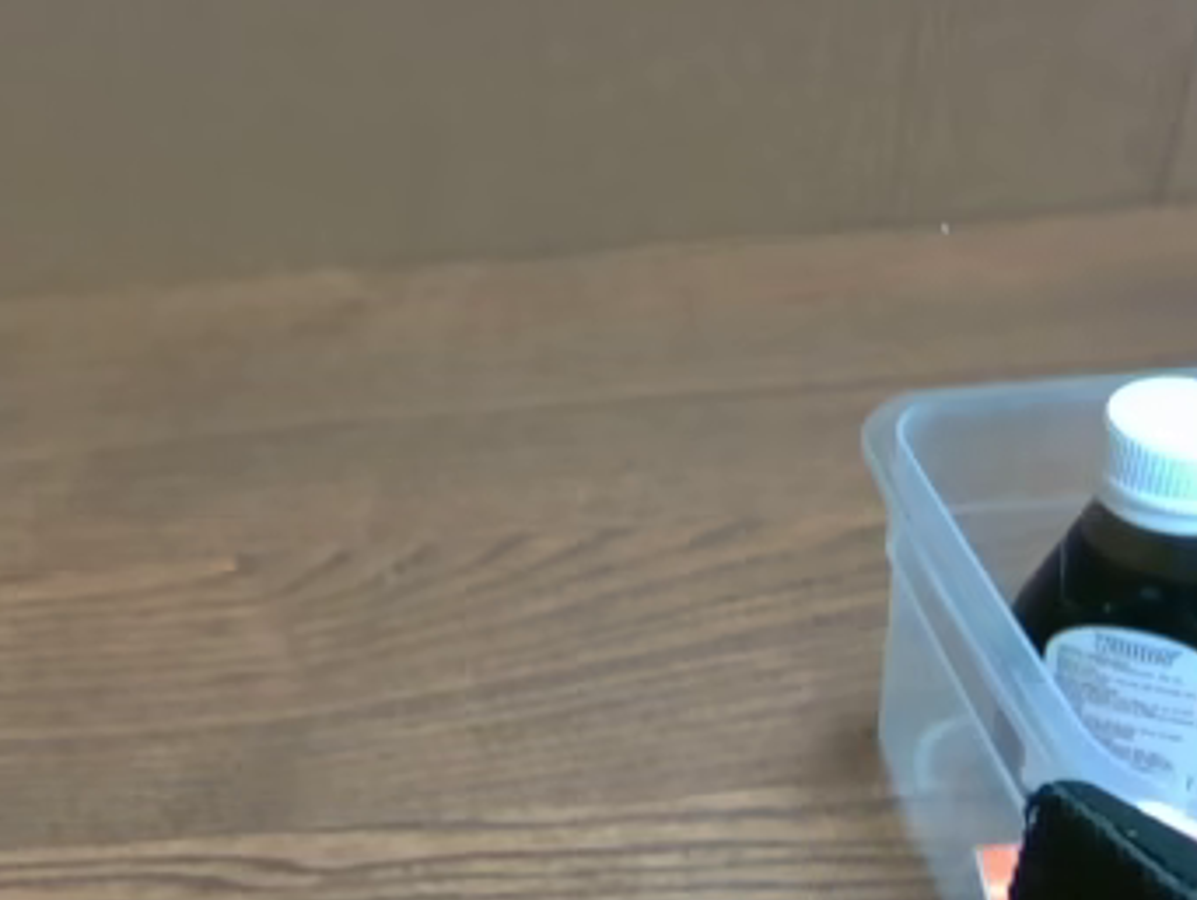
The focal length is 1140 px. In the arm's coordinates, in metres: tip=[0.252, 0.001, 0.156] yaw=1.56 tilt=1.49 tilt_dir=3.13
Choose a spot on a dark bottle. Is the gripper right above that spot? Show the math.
Dark bottle: pixel (1139, 607)
Where the gripper would land: below the image
Gap right in the image ≈ 0.135 m
Gap up in the image ≈ 0.116 m
Image right, in the arm's axes = (cos(yaw), sin(yaw)) = (cos(1.56), sin(1.56)) = (0.011, 1.000)
Image up, in the arm's axes = (-sin(yaw), cos(yaw)) = (-1.000, 0.011)
Move = gap right * image right + gap up * image up = 0.135 * (0.011, 1.000) + 0.116 * (-1.000, 0.011) = (-0.115, 0.136) m
Target = tip + move = (0.252, 0.001) + (-0.115, 0.136) = (0.137, 0.137) m
Length of the move = sqrt((-0.115)^2 + 0.136^2) = 0.178 m
Lined up (within 0.02 m)? 0.178 >= 0.02, so no
